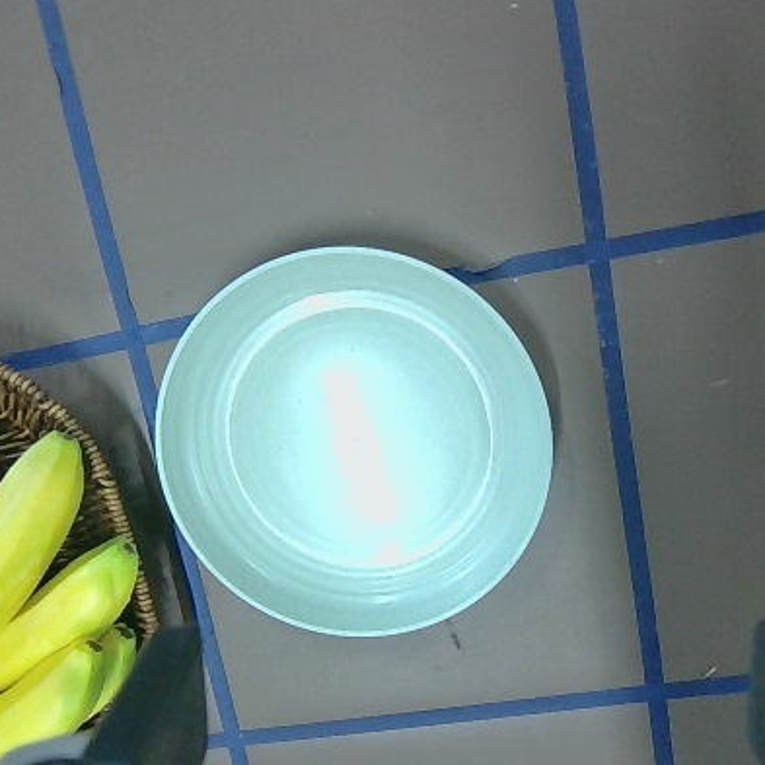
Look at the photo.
Input: Relative to the TCP, is the pale mint plate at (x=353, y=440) off to the right?
[1] Yes [2] No
Output: 2
Input: How far to go forward till I'm level with the pale mint plate?
[1] 14.6 centimetres [2] 3.4 centimetres [3] 30.1 centimetres [4] 7.1 centimetres
Output: 3
